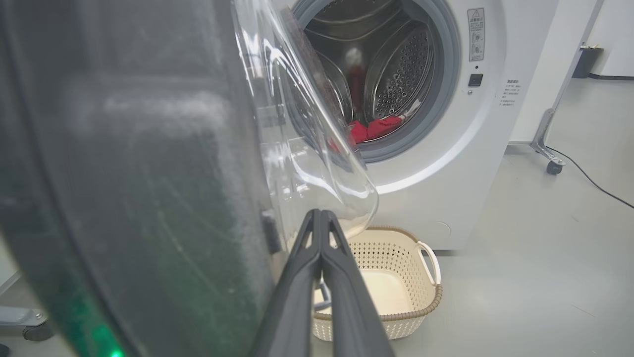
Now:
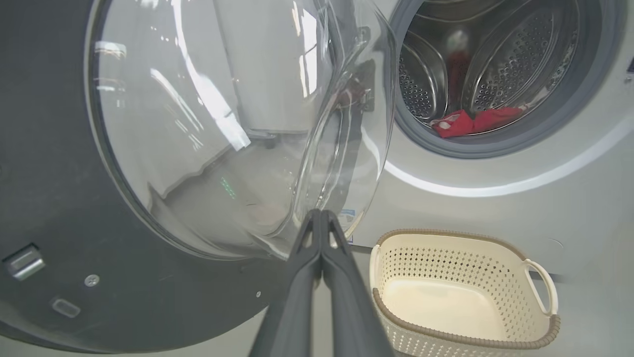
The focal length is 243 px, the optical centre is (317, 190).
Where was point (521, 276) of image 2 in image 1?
[416, 256]
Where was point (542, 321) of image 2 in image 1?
[431, 291]
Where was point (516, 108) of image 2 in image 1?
[397, 118]
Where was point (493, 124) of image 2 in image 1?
[381, 132]
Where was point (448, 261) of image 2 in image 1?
[366, 252]
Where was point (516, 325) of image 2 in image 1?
[418, 297]
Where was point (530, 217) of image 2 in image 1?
[420, 206]
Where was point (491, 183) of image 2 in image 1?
[385, 181]
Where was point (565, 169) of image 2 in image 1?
[437, 165]
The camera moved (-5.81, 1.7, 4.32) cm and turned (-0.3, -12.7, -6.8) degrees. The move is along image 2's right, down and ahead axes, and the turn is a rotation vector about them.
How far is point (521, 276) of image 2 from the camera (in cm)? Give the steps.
In image 1: (416, 256)
Lens distortion: too large to triangulate
Estimated depth ≈ 41.4 cm
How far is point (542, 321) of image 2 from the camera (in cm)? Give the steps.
In image 1: (431, 291)
Lens distortion: too large to triangulate
Estimated depth ≈ 34.3 cm
